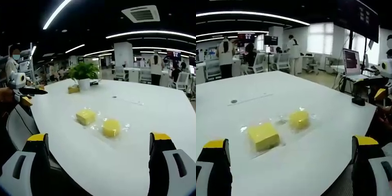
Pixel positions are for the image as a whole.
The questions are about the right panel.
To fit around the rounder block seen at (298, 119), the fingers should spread 78 millimetres.
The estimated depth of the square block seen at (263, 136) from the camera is 295 millimetres.
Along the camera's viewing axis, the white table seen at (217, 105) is 500 millimetres out.
